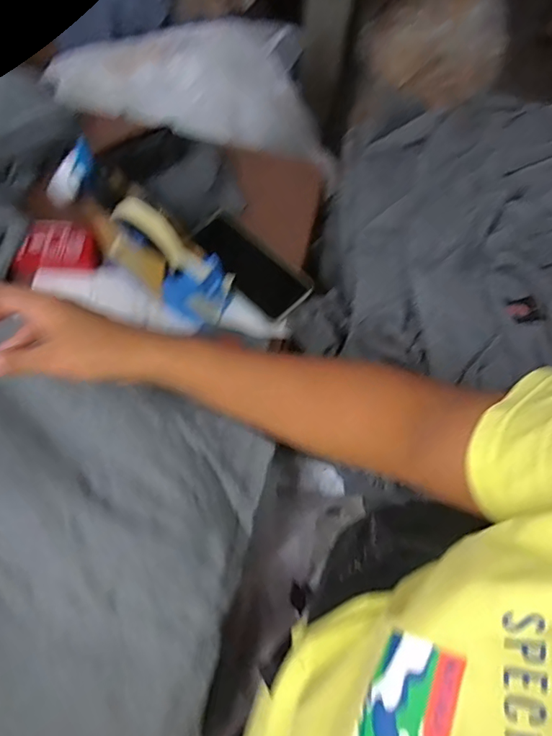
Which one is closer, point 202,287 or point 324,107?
point 202,287

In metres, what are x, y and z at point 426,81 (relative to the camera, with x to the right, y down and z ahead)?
(0.366, -0.694, 1.189)

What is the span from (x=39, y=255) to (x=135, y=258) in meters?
0.12

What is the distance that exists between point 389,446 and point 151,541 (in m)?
0.23

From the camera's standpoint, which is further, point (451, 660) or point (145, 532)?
point (145, 532)

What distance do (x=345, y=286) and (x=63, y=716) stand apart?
524mm

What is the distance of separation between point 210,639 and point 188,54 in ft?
2.89

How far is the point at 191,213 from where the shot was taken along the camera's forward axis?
630mm

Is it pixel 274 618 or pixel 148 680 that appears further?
pixel 274 618

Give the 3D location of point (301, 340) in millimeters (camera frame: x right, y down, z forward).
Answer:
(30, -33, 582)

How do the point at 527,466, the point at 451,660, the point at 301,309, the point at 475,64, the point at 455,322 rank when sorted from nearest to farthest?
the point at 451,660, the point at 527,466, the point at 455,322, the point at 301,309, the point at 475,64

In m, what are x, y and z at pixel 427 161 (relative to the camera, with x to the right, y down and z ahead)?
(0.194, -0.264, 0.627)

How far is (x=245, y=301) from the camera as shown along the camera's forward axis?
58.9 cm

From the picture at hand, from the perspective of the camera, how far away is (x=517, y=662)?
18.2 cm

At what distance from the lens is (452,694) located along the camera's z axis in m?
0.19

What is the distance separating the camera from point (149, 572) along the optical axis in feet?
1.42

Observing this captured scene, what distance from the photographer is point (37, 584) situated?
1.335ft

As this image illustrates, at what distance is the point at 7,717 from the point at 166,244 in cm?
43.8

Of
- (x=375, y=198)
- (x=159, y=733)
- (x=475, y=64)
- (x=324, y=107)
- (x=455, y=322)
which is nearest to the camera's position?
(x=159, y=733)

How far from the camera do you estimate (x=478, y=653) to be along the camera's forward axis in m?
0.19

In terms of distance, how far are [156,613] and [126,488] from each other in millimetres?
111

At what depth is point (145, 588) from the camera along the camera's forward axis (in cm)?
42.8

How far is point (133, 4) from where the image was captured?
1.60 metres
